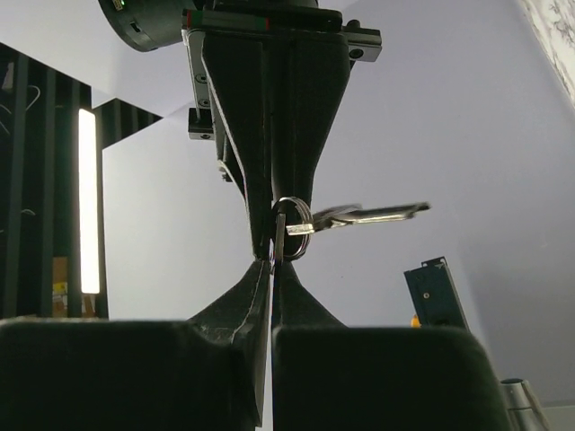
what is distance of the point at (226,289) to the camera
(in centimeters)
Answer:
90.5 centimeters
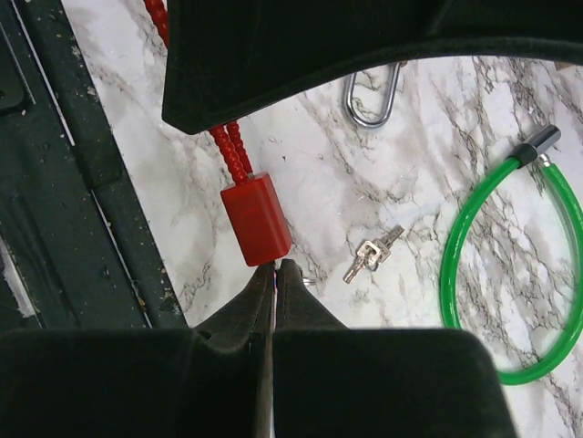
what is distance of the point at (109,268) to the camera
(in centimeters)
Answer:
26.0 centimeters
